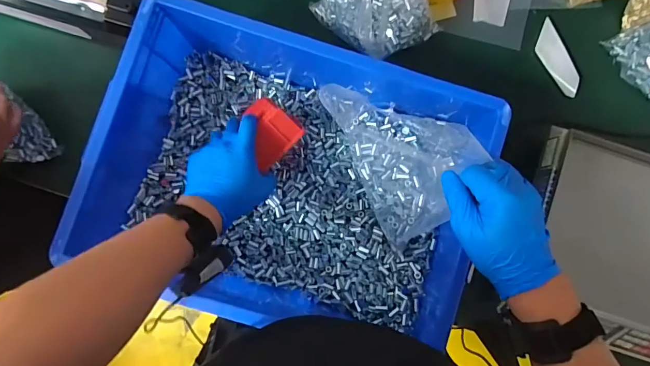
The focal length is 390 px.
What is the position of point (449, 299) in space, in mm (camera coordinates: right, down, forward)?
(152, 142, 472)

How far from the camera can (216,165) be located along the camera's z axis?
1.592 feet

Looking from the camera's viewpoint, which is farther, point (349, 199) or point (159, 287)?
point (349, 199)

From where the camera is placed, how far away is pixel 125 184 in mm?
548

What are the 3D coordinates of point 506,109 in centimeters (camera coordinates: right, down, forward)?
(22.5, -9.1, 47.1)

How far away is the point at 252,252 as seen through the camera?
600 mm

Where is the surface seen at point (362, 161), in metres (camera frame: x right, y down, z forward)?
(0.052, -0.030, 0.543)

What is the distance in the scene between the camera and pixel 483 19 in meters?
0.658

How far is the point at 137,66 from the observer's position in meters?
0.489

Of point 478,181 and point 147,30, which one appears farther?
point 147,30

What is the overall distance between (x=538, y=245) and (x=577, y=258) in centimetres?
49.7

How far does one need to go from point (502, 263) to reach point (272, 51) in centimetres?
46.0

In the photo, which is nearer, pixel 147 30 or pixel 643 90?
pixel 147 30

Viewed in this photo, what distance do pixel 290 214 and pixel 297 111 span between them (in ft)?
0.541

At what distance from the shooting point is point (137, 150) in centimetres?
55.6

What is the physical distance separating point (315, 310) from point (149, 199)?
29.2 cm

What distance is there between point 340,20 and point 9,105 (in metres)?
0.460

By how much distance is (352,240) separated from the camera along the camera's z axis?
590mm

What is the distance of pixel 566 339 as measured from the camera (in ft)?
1.074

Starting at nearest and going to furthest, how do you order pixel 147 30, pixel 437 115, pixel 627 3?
pixel 147 30 → pixel 437 115 → pixel 627 3

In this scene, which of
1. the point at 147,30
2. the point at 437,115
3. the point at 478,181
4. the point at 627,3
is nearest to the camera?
the point at 478,181

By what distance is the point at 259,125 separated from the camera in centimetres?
52.0

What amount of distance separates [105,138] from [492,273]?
0.456 m
